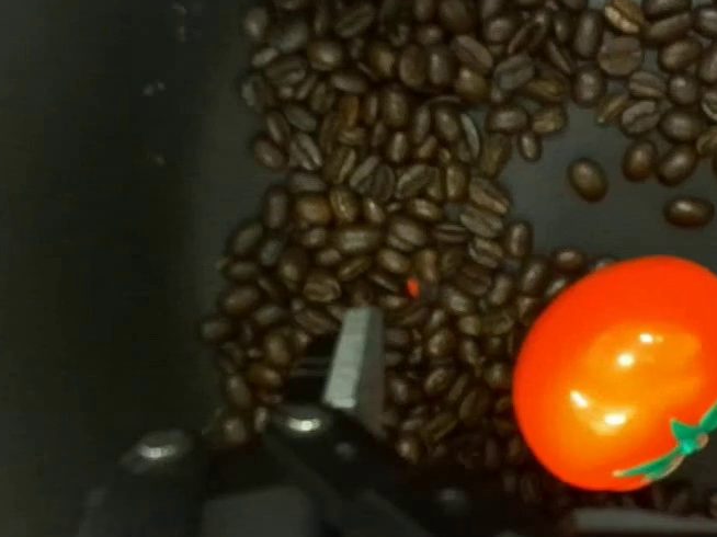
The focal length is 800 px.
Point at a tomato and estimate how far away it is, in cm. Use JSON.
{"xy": [623, 334], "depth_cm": 17.5}
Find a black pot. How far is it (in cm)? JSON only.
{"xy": [43, 181], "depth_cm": 16.8}
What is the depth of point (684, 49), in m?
0.207
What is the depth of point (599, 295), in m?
0.183
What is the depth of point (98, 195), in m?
0.189
